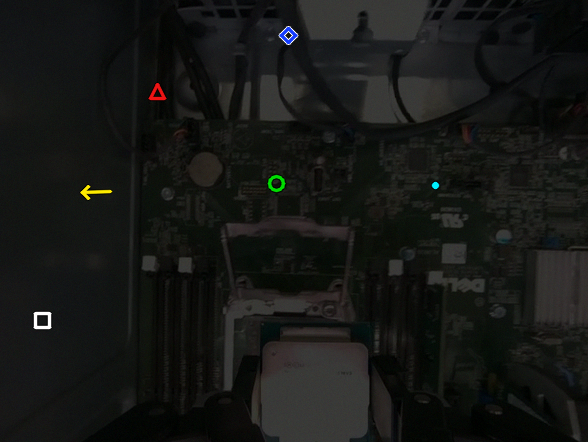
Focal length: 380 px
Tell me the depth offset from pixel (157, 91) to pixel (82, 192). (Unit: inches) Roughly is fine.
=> approximately -3 inches
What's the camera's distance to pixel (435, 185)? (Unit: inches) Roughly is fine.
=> approximately 9 inches
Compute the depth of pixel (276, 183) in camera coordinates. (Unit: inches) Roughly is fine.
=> approximately 9 inches
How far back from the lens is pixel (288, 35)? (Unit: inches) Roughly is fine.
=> approximately 6 inches
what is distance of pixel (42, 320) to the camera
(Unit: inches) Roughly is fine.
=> approximately 6 inches
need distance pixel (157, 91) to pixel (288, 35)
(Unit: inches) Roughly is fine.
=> approximately 5 inches
